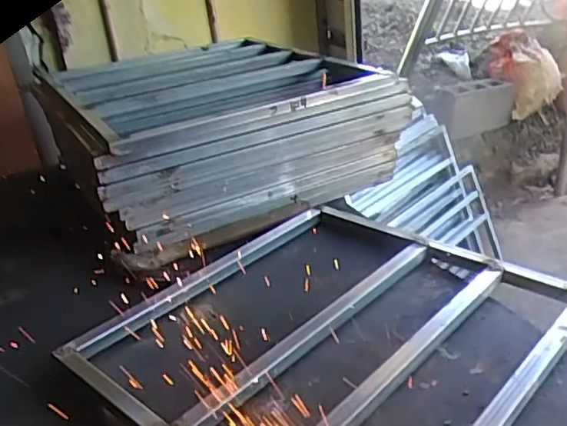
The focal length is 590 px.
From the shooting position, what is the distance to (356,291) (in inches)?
29.80

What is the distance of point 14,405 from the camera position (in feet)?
2.071

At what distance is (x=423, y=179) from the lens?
2013 millimetres

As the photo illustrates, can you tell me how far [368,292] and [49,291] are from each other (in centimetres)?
43.9

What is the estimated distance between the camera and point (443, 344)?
0.677 m

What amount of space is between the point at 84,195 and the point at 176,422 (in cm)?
56.3

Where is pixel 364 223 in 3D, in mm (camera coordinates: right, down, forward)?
(128, 16, 932)

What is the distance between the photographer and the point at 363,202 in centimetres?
187.3

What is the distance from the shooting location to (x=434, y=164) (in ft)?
6.777

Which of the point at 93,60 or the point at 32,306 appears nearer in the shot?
the point at 32,306

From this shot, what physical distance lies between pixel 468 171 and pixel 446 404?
162.0cm

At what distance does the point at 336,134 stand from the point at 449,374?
0.467 meters

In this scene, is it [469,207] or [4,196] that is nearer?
[4,196]

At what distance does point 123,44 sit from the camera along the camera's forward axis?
5.692 ft

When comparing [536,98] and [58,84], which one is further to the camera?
[536,98]

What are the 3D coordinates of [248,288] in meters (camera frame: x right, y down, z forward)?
(-0.047, 0.101, 0.791)

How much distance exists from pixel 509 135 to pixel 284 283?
2.119m

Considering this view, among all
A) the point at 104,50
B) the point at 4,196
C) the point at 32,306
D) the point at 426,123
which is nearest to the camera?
the point at 32,306

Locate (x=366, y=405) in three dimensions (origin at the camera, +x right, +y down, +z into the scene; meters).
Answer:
(0.081, 0.188, 0.579)

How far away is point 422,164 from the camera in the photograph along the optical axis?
2043mm

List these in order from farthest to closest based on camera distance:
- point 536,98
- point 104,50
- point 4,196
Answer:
point 536,98, point 104,50, point 4,196

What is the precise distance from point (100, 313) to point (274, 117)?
0.377 m

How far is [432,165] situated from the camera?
205.4 cm
